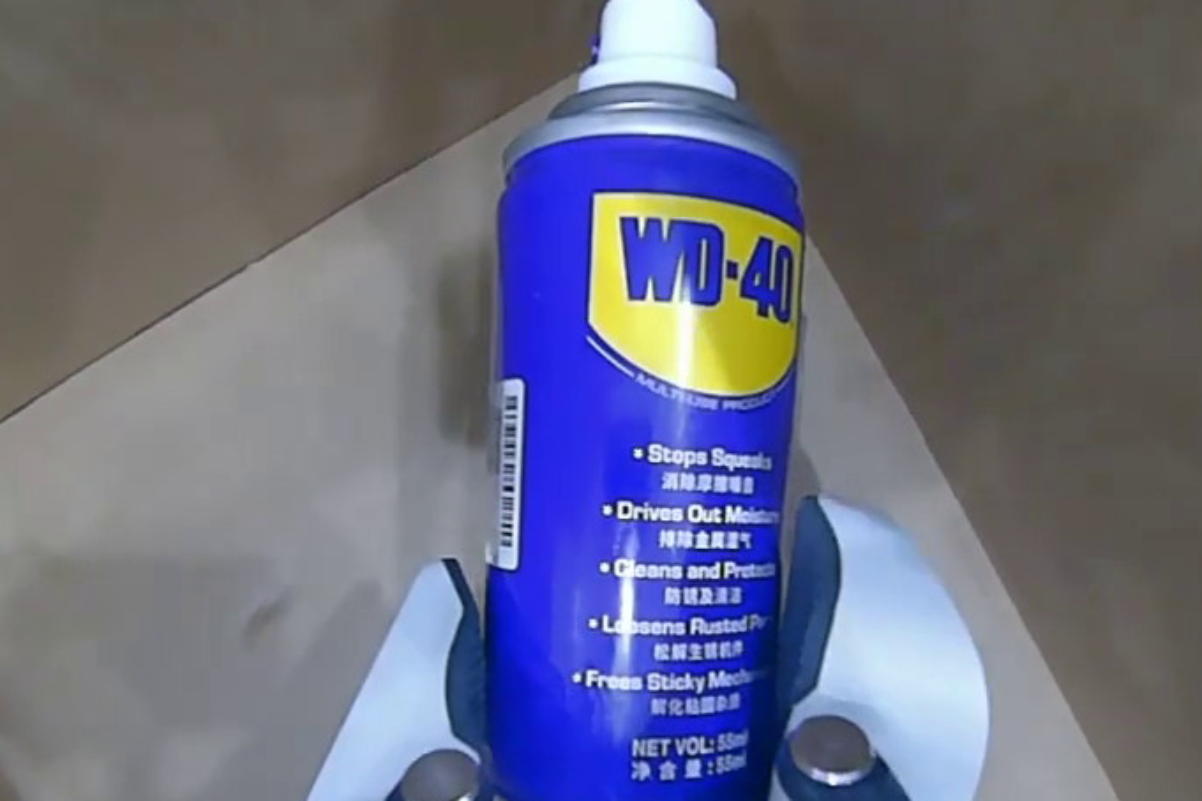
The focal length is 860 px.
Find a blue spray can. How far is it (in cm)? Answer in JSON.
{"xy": [646, 291], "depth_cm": 10.0}
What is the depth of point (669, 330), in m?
0.10
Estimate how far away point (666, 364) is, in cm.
10.1
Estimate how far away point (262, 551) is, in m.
0.18
